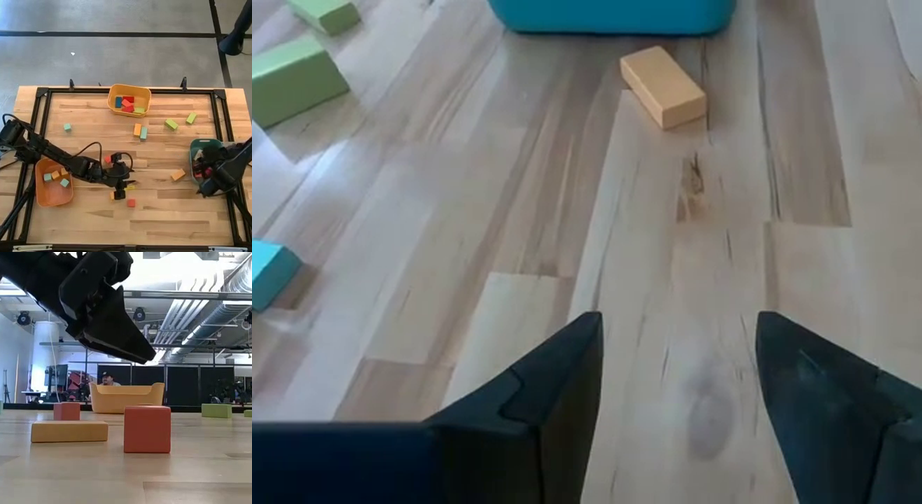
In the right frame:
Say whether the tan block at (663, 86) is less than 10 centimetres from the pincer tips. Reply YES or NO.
NO
